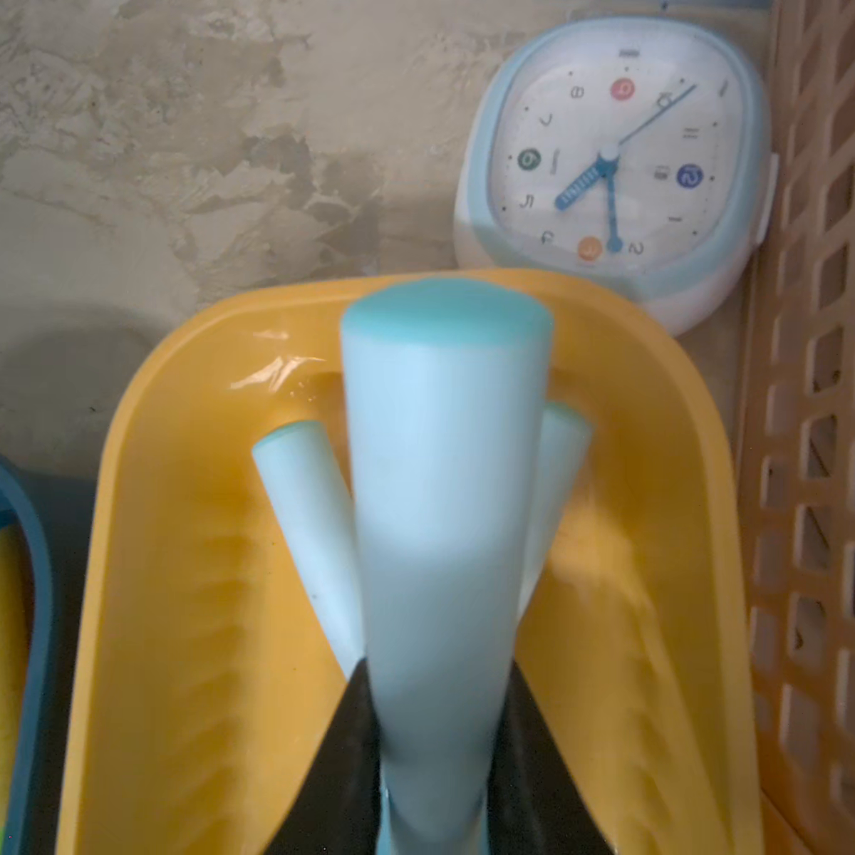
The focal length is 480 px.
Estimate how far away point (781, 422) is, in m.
0.14
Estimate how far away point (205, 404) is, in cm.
15.5
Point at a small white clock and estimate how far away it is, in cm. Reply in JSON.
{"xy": [619, 176], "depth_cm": 15.9}
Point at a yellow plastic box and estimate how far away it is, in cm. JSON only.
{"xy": [210, 684], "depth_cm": 16.3}
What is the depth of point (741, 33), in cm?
19.4
